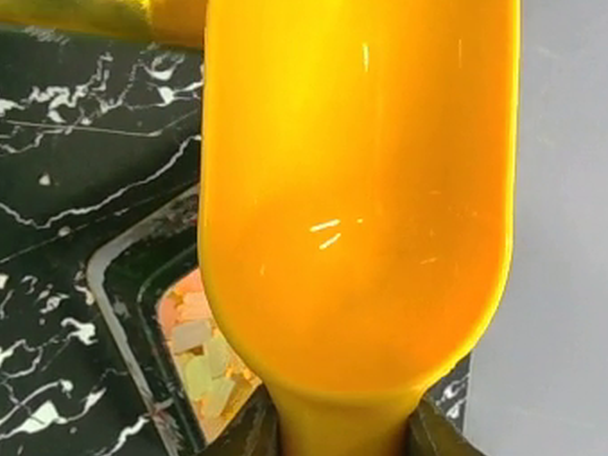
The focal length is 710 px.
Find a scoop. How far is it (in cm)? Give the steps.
Location: (363, 29)
Edge pixels: (206, 284), (498, 294)
Apparent size = sqrt((498 - 206)^2 + (294 - 284)^2) = 292 px
True size ≈ 5.2 cm
Distance from the camera = focal length * true size / apparent size = 710 * 5.2 / 292 = 12.6 cm
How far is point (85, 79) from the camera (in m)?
0.308
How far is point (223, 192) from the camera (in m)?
0.123
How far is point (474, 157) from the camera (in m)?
0.123
